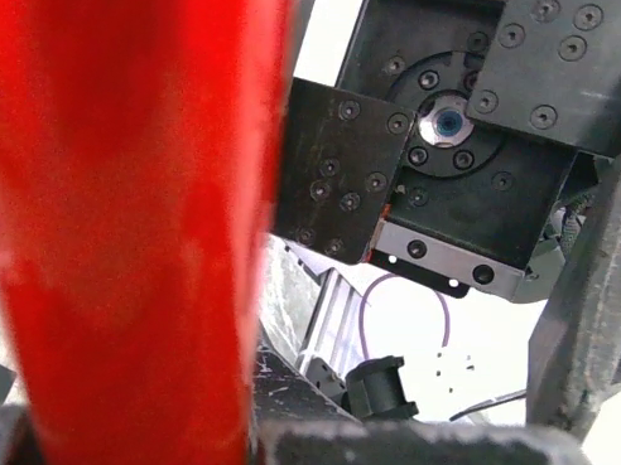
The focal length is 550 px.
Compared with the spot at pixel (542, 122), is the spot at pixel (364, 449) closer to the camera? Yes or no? Yes.
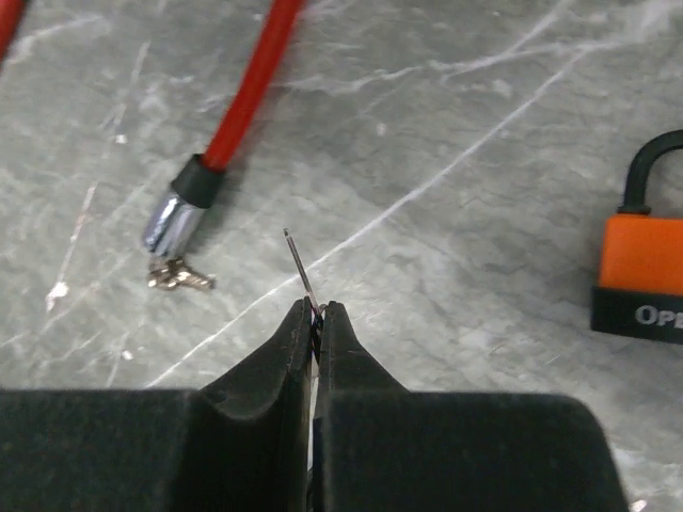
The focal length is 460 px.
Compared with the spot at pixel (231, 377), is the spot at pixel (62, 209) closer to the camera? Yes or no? No.
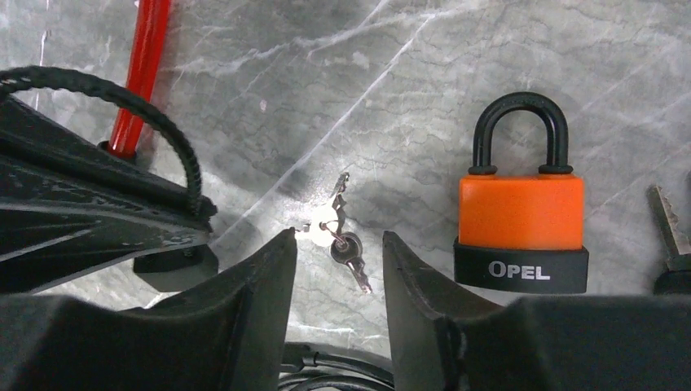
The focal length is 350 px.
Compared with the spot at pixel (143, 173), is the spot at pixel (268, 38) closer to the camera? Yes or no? No.
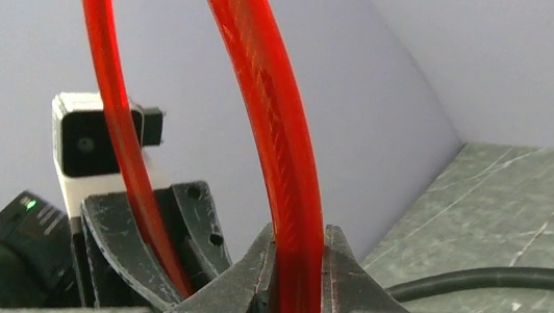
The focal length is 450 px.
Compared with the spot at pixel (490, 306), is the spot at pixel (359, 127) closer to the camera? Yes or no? No.
